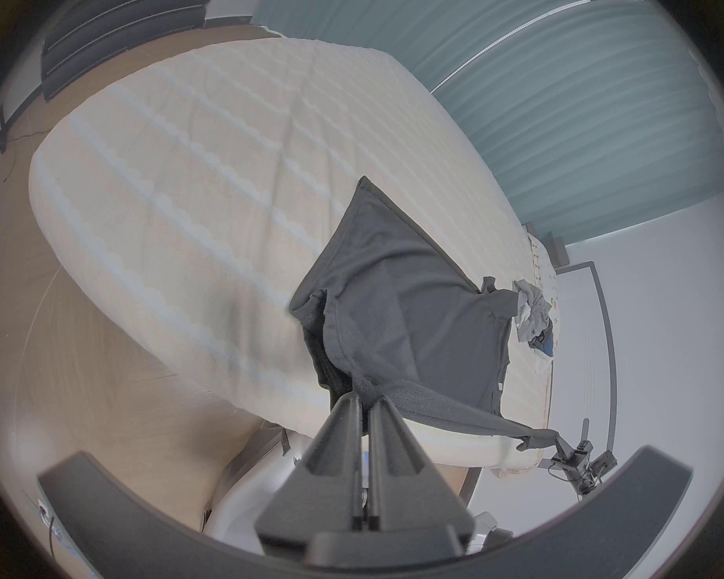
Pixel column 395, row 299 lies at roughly 29.4 cm from the camera.
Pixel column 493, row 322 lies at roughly 49.5 cm from the camera.
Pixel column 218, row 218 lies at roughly 18.0 cm from the camera.
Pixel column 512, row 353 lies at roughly 57.9 cm from the camera.
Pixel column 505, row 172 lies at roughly 121.3 cm from the camera.
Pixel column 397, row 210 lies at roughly 34.1 cm from the camera.
